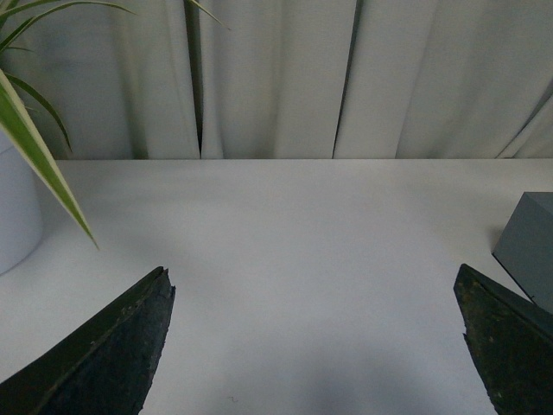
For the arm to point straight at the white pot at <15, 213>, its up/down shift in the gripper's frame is 9 cm down.
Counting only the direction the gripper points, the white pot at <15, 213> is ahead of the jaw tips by 20 cm.
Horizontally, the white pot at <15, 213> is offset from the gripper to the left.
